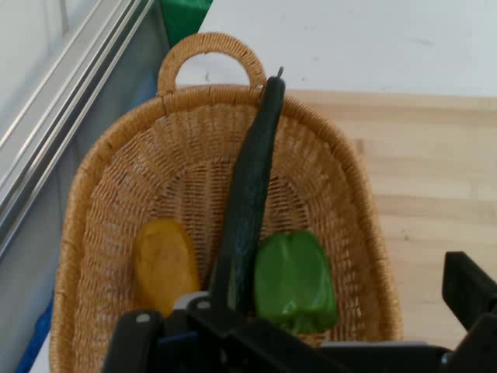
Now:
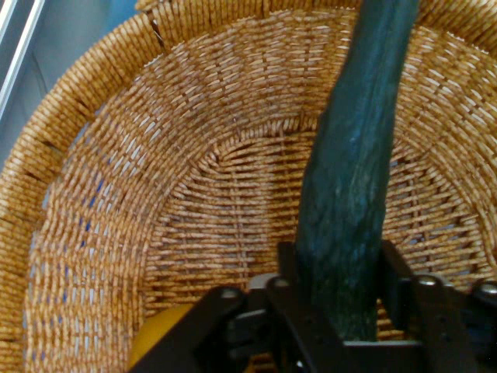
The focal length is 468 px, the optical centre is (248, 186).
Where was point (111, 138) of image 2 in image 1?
[134, 152]
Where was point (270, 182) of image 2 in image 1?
[211, 184]
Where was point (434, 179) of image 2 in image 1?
[290, 187]
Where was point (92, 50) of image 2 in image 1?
[135, 108]
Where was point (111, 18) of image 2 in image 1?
hidden
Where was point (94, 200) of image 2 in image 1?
[121, 181]
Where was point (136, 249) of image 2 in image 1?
[138, 210]
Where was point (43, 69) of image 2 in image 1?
[78, 146]
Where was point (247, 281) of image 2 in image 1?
[193, 229]
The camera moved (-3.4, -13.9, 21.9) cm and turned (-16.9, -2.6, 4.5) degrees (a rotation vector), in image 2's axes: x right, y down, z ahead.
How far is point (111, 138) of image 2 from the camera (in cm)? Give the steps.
Match in image 1: (134, 152)
Lens distortion: small
Without the rotation = (134, 152) rotated by (16.9, 2.6, -4.5) degrees = (142, 16)
Parallax in y = 16 - 138 = -122 px
Pixels from centre = 16 - 186 = -170 px
Depth = (focal length · move down - pixels from centre · move ahead) / parallax = (468 · (-13.9) - (-170) · 21.9) / (-122) = (-6505.2 - (-3723)) / (-122) = -2782.2 / (-122) = 22.8 cm
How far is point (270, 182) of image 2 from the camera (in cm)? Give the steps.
Match in image 1: (211, 184)
Lens distortion: small
Without the rotation = (211, 184) rotated by (16.9, 2.6, -4.5) degrees = (226, 44)
Parallax in y = 44 - 182 = -138 px
Pixels from centre = 44 - 186 = -142 px
Depth = (focal length · move down - pixels from centre · move ahead) / parallax = (468 · (-13.9) - (-142) · 21.9) / (-138) = (-6505.2 - (-3109.8)) / (-138) = -3395.4 / (-138) = 24.6 cm
